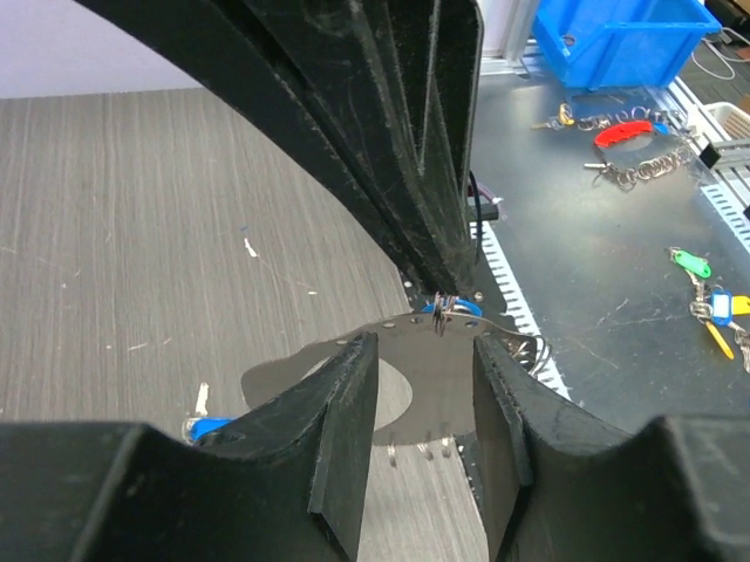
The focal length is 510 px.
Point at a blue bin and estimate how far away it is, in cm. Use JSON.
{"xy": [636, 35], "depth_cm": 73.9}
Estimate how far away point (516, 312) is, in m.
0.560
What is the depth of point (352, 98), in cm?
10.1
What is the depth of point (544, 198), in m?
0.662
